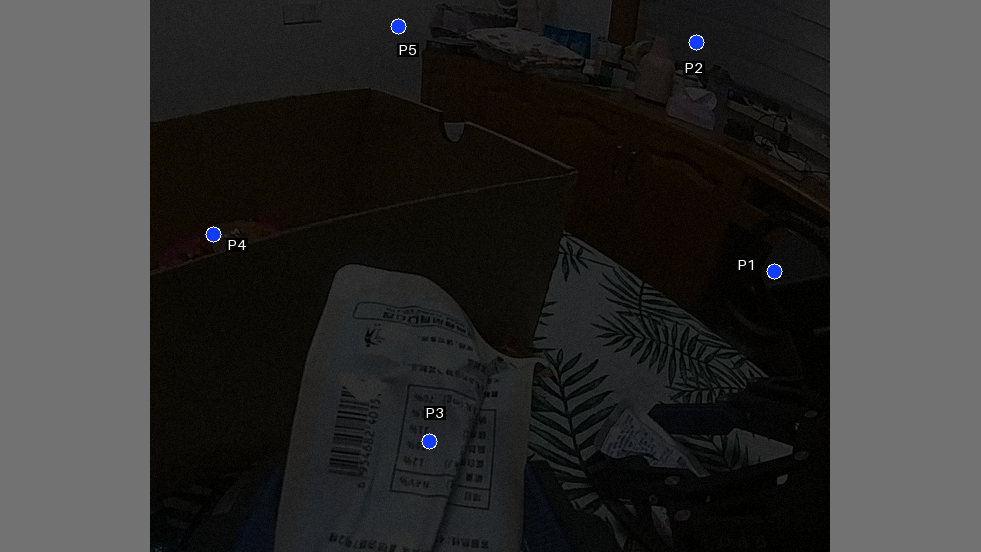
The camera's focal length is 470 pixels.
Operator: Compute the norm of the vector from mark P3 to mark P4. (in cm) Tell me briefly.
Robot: Approximately 29.0 centimeters.
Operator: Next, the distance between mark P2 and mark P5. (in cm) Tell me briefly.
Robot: roughly 128.7 centimeters
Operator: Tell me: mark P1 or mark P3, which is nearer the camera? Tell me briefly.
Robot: I'd say mark P3.
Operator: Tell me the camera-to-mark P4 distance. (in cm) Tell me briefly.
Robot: Roughly 31.0 centimeters.
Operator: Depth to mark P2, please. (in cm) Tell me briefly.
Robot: Around 155.9 centimeters.
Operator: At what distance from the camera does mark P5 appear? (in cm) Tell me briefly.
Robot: I'd say 194.3 centimeters.
